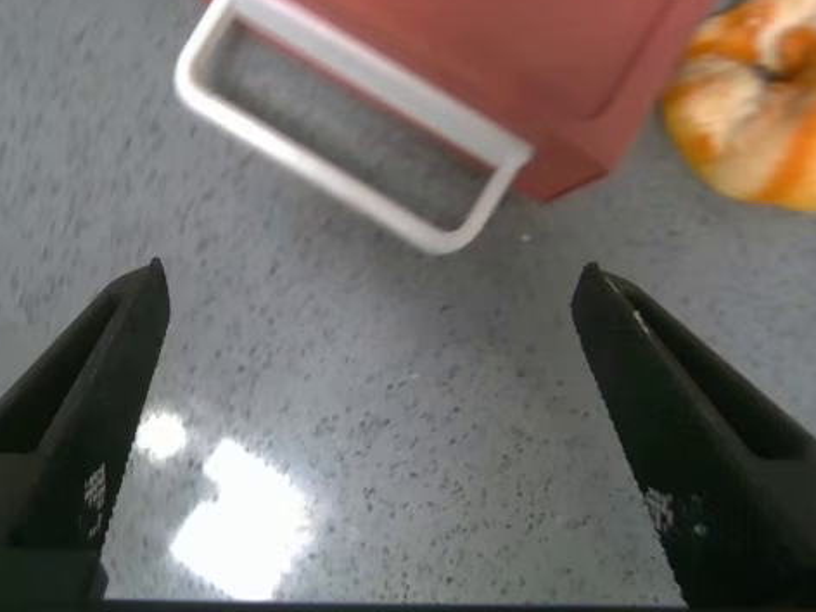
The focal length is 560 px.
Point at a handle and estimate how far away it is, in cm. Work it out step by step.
Location: (384, 82)
Edge pixels: (195, 27), (494, 209)
Size in the image = √((494 - 195)² + (209 - 27)²) = 350 px
True size ≈ 14.9 cm
Depth = focal length · true size / size in the image = 560 · 14.9 / 350 = 23.8 cm
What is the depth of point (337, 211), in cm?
28.2
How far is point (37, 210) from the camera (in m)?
0.28
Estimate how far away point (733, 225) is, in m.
0.28
